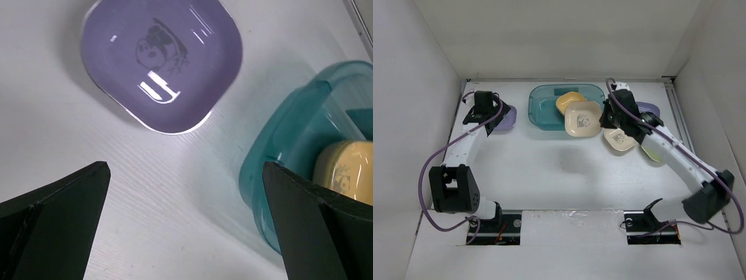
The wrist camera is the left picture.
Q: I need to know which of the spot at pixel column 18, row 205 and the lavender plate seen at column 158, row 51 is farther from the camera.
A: That's the lavender plate seen at column 158, row 51.
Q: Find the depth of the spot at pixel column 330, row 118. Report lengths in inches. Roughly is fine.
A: 16 in.
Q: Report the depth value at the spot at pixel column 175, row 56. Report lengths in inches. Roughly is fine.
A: Around 11 in.
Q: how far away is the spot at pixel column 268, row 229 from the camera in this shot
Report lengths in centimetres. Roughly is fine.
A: 27 cm or so.
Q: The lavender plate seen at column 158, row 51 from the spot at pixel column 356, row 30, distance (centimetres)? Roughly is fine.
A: Close to 33 cm.
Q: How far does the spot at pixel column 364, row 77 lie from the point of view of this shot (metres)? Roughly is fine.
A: 0.31 m from the camera.
